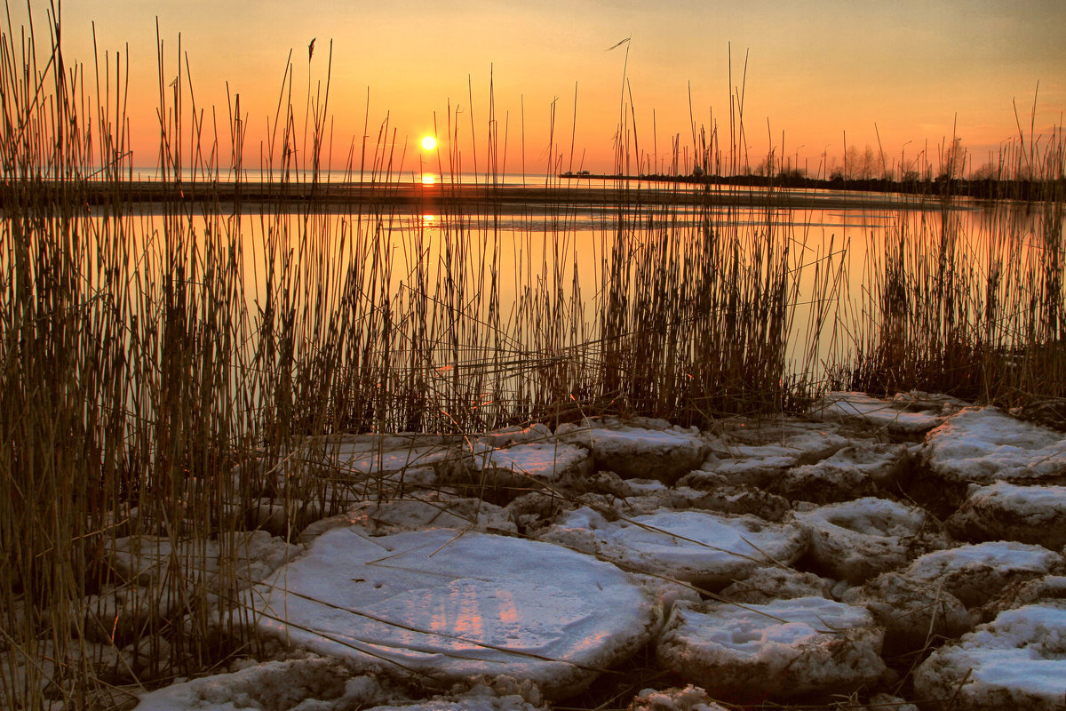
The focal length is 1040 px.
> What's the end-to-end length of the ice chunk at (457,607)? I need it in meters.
1.20 m
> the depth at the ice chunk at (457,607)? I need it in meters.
3.11 m
